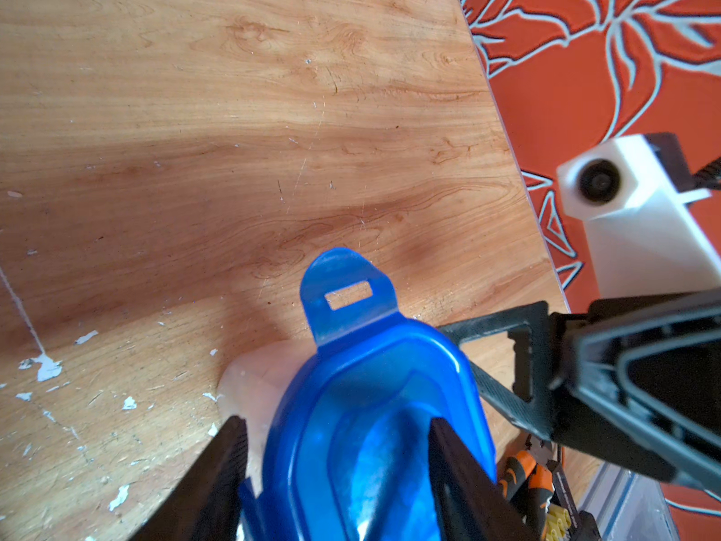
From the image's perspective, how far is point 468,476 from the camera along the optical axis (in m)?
0.070

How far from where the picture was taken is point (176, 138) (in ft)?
0.668

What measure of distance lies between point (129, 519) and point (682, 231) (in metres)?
0.306

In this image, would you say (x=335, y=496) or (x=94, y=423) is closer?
(x=335, y=496)

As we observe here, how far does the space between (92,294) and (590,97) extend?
611mm

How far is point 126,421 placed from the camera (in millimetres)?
165

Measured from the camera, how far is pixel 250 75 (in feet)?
0.800

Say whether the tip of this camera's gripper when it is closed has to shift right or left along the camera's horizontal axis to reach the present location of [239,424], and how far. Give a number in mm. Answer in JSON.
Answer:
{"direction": "left", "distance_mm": 28}

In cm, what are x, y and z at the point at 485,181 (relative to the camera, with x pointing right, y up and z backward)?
(16.0, 10.9, -40.1)

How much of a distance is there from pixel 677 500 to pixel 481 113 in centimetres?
62.5

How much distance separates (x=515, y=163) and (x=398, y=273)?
11.28 inches

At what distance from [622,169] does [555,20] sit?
0.458 m

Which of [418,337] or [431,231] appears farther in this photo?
[431,231]

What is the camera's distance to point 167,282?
187 mm

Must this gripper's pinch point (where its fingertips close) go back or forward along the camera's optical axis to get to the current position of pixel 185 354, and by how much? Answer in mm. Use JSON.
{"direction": "forward", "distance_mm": 90}

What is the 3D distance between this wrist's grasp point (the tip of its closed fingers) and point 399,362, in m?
0.028

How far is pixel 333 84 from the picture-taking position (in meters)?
0.291

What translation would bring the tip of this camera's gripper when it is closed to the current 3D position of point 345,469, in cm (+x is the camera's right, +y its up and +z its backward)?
(0.2, -0.3, 1.2)

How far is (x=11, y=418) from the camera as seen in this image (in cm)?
14.1

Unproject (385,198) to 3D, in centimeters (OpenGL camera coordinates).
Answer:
(2.4, 6.8, -30.2)

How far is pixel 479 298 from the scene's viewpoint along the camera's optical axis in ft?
1.154

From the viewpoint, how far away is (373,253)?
0.281 metres

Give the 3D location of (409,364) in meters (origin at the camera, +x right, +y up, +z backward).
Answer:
(0.015, -0.028, -0.100)

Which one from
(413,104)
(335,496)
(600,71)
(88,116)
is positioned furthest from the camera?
(600,71)

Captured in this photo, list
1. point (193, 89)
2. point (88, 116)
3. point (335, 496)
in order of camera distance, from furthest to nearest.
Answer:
point (193, 89)
point (88, 116)
point (335, 496)

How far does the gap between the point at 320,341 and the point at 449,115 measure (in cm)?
37.8
